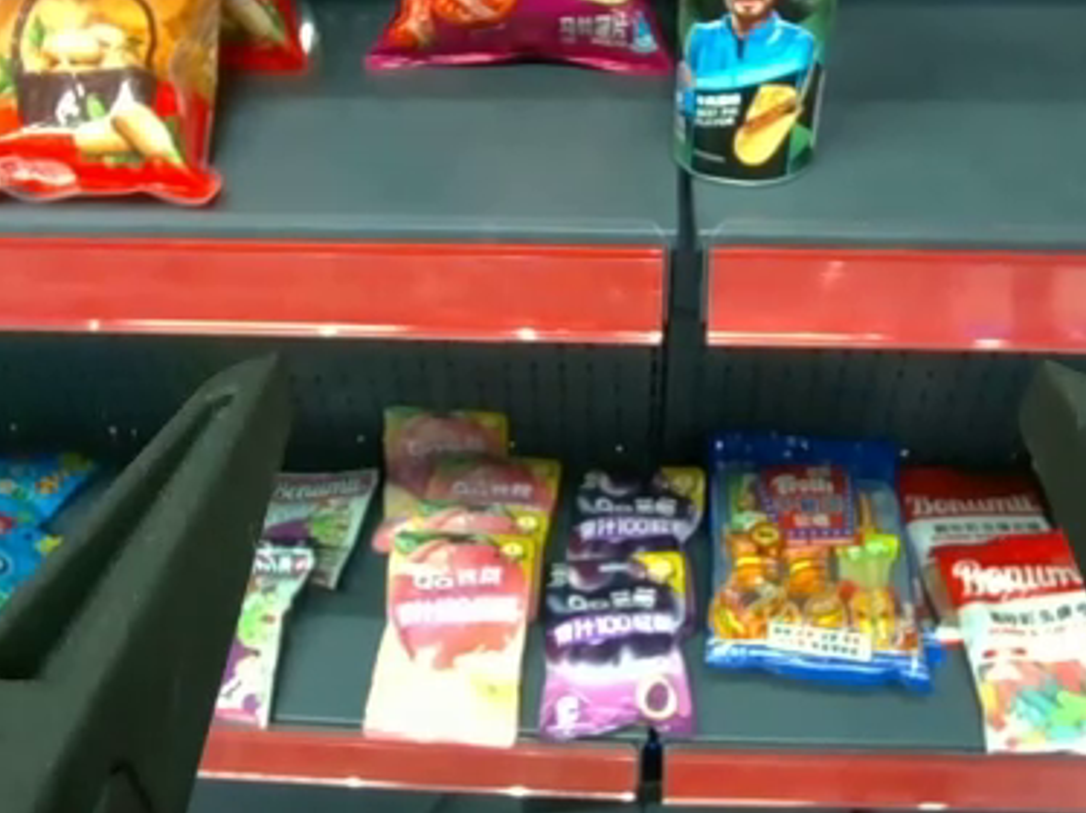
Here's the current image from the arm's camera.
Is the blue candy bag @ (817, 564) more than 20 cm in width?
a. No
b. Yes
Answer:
a
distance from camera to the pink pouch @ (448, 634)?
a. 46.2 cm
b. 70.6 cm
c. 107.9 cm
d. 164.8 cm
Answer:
b
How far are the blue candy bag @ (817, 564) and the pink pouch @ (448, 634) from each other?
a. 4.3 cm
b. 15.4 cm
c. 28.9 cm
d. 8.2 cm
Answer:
c
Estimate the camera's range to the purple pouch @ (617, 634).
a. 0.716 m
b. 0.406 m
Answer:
a
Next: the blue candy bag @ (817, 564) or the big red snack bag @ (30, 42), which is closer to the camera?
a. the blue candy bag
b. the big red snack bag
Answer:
b
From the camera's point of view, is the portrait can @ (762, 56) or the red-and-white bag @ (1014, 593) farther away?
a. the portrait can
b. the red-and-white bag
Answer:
b
